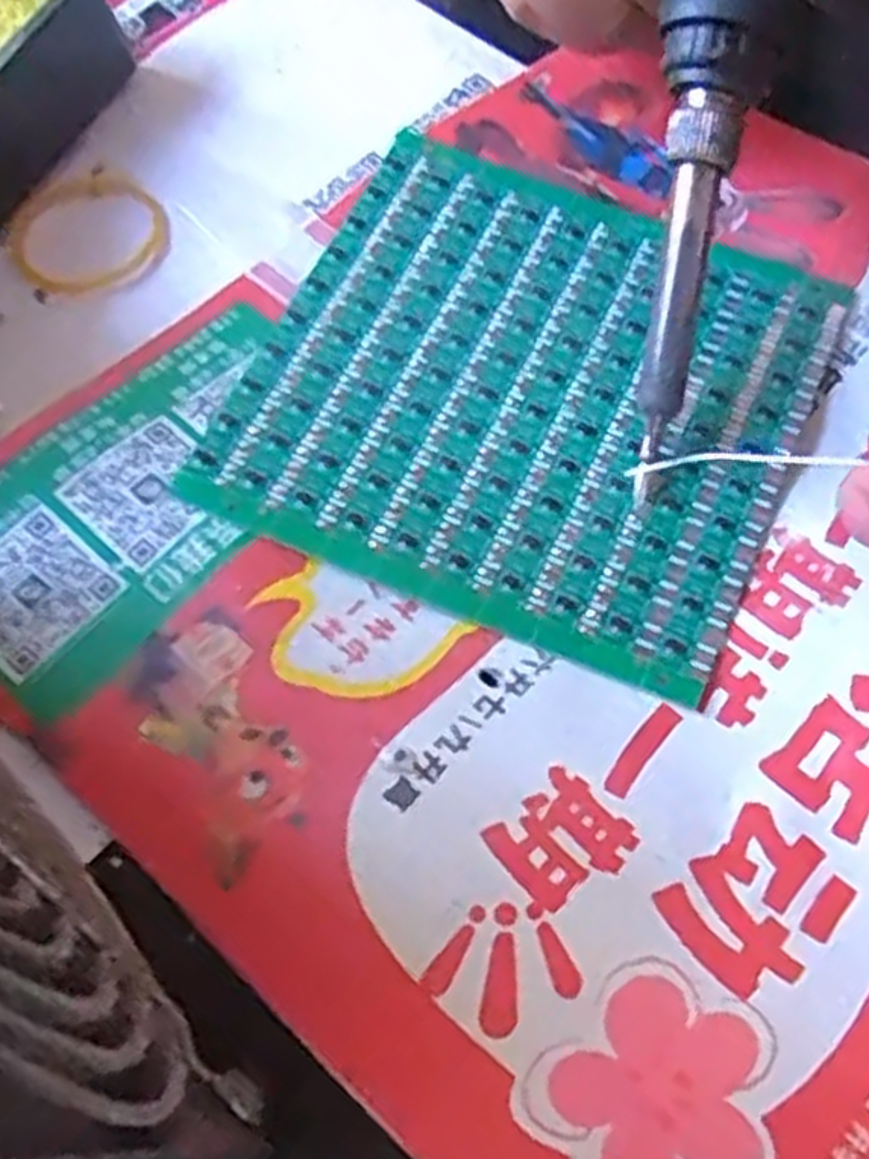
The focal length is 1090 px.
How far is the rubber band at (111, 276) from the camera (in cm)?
23.0
